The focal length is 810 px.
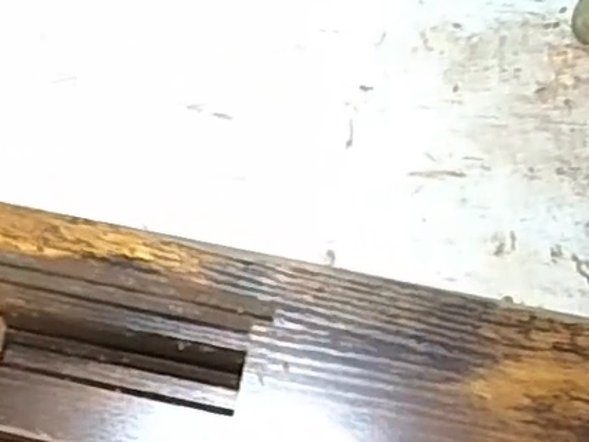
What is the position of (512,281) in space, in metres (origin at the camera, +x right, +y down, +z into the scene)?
(0.145, 0.040, 0.555)

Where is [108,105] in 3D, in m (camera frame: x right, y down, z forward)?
(-0.141, -0.088, 0.603)

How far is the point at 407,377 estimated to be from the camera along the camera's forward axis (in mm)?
296

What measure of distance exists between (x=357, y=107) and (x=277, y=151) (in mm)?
76

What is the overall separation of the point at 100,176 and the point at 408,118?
23.7cm

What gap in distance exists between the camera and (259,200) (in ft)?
1.902

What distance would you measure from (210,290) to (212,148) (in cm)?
30.2

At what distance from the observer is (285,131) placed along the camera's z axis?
1.990ft

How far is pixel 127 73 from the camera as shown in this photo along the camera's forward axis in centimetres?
61.9

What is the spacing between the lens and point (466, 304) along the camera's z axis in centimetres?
31.0

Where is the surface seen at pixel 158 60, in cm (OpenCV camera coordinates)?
(-10.8, -12.7, 62.6)

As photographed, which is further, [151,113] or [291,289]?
[151,113]

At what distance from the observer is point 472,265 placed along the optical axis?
562 millimetres

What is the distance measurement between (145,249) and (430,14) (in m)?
0.450

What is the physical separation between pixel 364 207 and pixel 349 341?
292 mm

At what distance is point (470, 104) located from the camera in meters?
0.635

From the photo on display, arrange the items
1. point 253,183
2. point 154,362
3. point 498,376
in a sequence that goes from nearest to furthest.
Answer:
1. point 498,376
2. point 154,362
3. point 253,183

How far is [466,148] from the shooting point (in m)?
0.612

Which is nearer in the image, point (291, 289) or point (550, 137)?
point (291, 289)

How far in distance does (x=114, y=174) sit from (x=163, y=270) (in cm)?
28.8

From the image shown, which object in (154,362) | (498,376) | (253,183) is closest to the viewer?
(498,376)

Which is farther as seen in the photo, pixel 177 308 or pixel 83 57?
pixel 83 57

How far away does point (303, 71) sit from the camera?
24.93 inches
